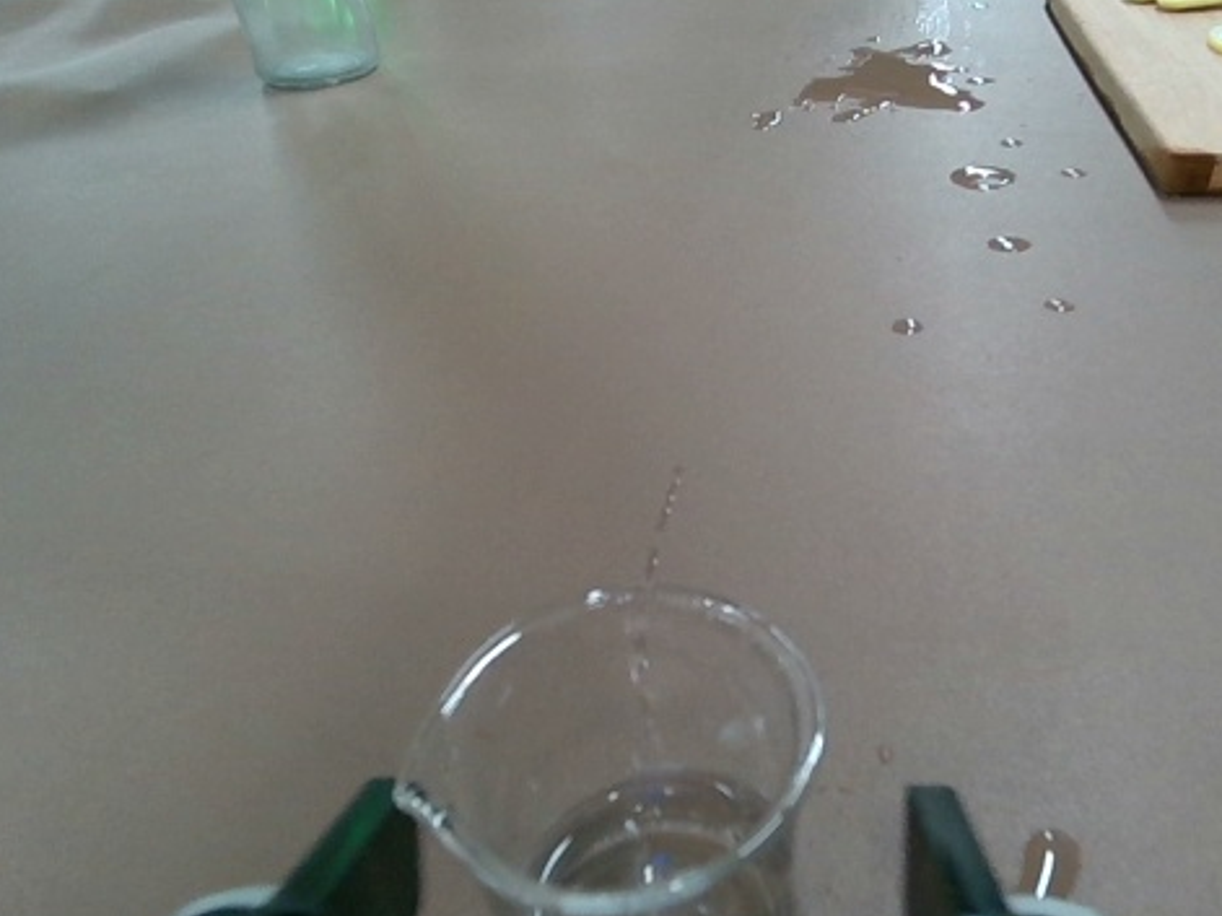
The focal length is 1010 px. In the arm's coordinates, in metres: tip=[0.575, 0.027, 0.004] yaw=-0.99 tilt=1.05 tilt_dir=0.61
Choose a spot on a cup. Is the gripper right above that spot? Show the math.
Cup: pixel (616, 759)
Spot straight below the gripper: (673, 839)
Gap right in the picture ≈ -0.010 m
Gap up in the picture ≈ 0.014 m
Picture right, in the arm's axes = (cos(yaw), sin(yaw)) = (cos(-0.99), sin(-0.99)) = (0.549, -0.836)
Picture up, in the arm's axes = (-sin(yaw), cos(yaw)) = (0.836, 0.549)
Move = gap right × picture right + gap up × picture up = -0.010 × (0.549, -0.836) + 0.014 × (0.836, 0.549) = (0.006, 0.016) m
Goal = tip + move = (0.575, 0.027) + (0.006, 0.016) = (0.581, 0.043) m
Distance to move = √(0.006² + 0.016²) = 0.017 m
Lined up (within 0.02 m)? 0.017 < 0.02, so yes
